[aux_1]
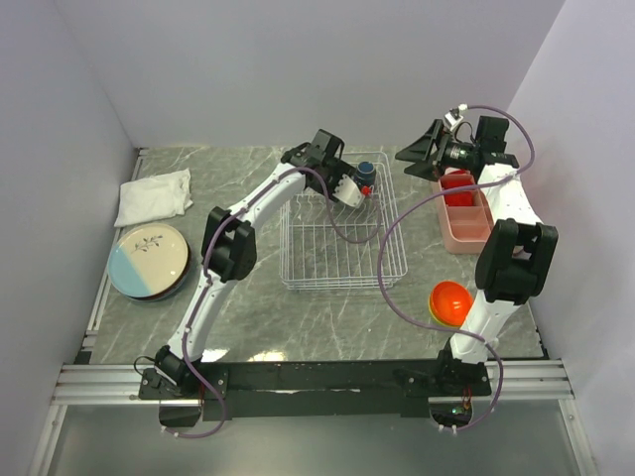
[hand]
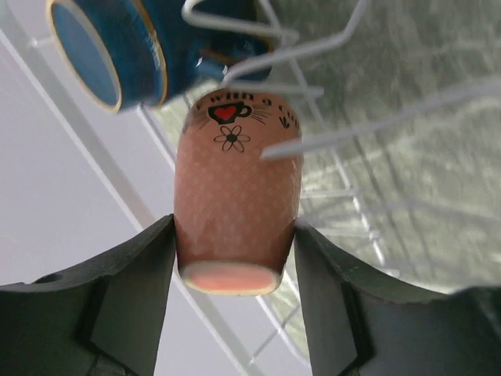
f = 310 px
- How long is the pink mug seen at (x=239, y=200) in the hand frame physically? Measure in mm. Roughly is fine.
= 89
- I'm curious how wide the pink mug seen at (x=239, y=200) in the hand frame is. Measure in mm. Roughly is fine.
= 55
